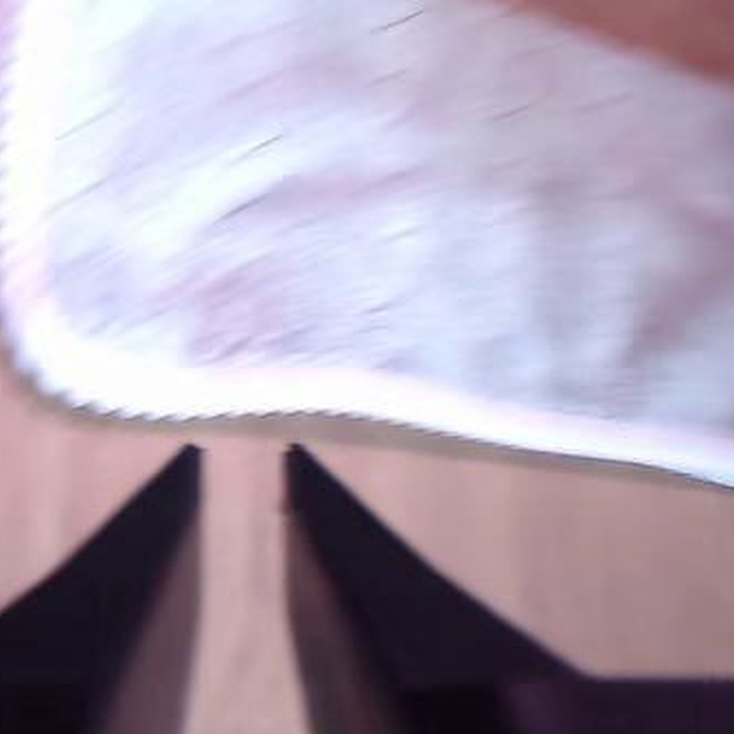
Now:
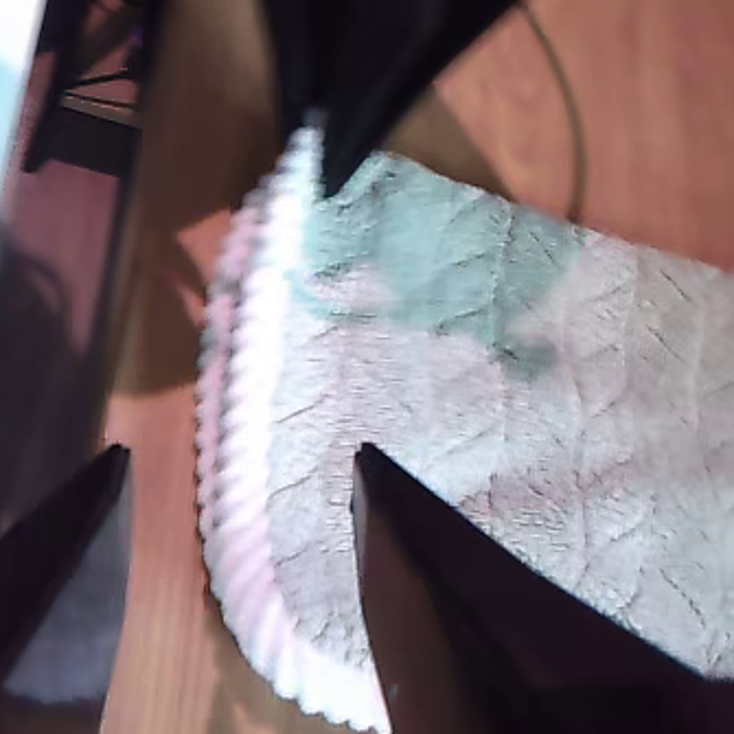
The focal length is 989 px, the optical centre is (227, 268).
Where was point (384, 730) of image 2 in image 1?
[159, 416]
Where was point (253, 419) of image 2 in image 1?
[22, 125]
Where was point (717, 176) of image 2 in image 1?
out of view
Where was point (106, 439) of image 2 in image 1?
out of view
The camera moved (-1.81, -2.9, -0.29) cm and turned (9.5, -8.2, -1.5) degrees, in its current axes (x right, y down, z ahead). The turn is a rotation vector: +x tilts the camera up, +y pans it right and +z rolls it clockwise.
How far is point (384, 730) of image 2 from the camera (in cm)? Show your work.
Match in image 1: (159, 416)
Lens distortion: small
Corrected for the turn = (159, 416) rotated by (-9.5, 8.2, 1.5) degrees = (295, 590)
Parallax in y = 590 - 730 = -140 px
Pixels from centre = 590 - 268 = 322 px
Depth = (focal length × move down - pixels from centre × move ahead) / parallax = (989 × (-2.9) - 322 × (-0.29)) / (-140) = (-2868.1 - (-93.38)) / (-140) = -2774.72 / (-140) = 19.8 cm
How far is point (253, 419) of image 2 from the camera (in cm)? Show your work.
Match in image 1: (22, 125)
Lens distortion: small
Corrected for the turn = (22, 125) rotated by (-9.5, 8.2, 1.5) degrees = (170, 288)
Parallax in y = 288 - 419 = -131 px
Pixels from centre = 288 - 268 = 20 px
Depth = (focal length × move down - pixels from centre × move ahead) / parallax = (989 × (-2.9) - 20 × (-0.29)) / (-131) = (-2868.1 - (-5.8)) / (-131) = -2862.3 / (-131) = 21.8 cm
